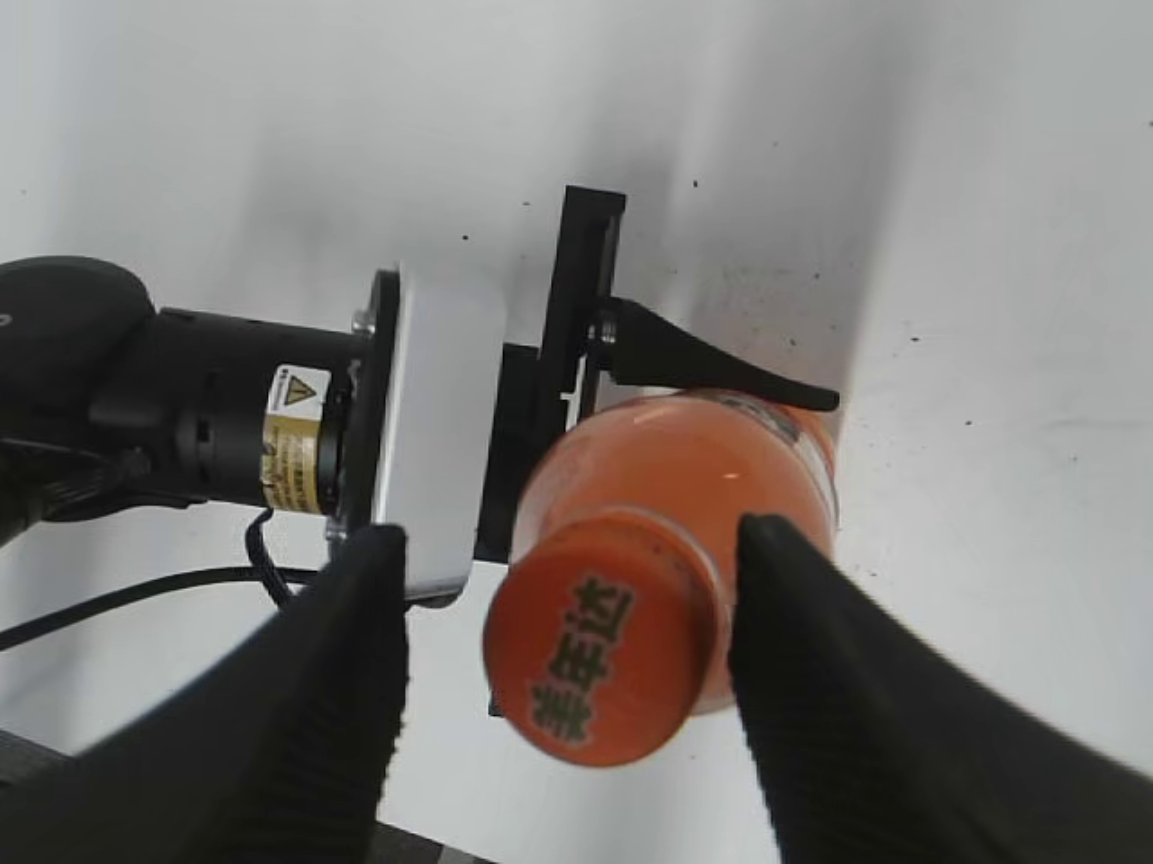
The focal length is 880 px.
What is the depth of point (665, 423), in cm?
16.0
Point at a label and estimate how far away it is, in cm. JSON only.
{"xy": [298, 387], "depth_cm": 24.0}
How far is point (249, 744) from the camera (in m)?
0.07
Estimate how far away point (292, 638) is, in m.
0.09
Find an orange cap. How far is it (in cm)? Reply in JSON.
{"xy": [602, 620], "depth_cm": 10.8}
